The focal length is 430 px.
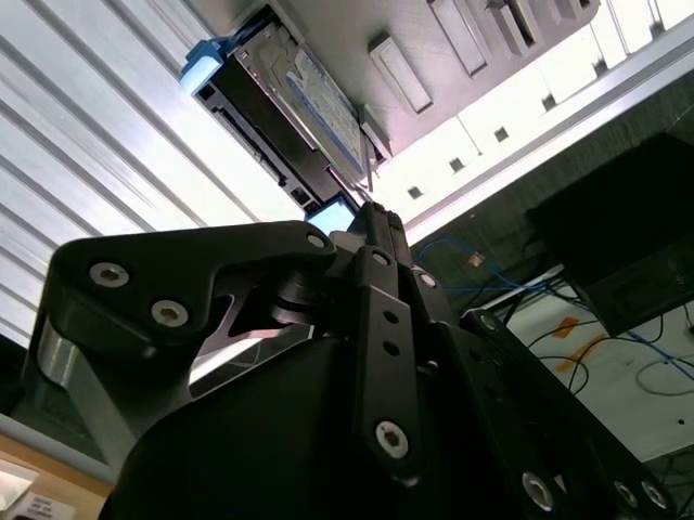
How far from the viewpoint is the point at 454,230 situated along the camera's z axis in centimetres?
133.1

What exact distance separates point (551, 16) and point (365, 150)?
5.95 inches

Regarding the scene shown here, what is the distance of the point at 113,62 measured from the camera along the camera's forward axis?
294mm

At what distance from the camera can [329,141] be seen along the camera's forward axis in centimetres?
19.3

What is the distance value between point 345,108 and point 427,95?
0.065 meters

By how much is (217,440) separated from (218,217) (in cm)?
32.3

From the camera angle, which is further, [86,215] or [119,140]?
[86,215]

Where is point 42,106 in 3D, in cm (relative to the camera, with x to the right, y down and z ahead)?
(-22.2, -11.0, 31.0)

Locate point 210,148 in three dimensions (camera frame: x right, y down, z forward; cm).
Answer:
(-10.5, -8.4, 33.1)

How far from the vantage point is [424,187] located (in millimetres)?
354

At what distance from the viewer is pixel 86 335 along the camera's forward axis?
0.234 ft

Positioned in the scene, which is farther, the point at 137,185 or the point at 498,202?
the point at 498,202

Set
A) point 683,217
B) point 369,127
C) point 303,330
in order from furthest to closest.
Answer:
1. point 683,217
2. point 369,127
3. point 303,330

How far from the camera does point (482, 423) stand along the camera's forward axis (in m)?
0.073

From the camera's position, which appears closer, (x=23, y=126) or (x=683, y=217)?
(x=23, y=126)

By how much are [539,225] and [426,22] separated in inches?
44.17

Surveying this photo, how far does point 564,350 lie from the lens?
4.873 ft

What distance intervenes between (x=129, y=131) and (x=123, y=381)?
0.303 metres

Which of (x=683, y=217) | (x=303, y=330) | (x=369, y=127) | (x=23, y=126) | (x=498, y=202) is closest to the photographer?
(x=303, y=330)

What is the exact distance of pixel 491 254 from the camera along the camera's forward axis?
138.5 centimetres

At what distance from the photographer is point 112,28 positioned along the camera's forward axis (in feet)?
0.929

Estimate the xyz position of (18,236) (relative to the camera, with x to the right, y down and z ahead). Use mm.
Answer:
(-285, -18, 370)

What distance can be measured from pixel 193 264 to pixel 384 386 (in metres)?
0.045
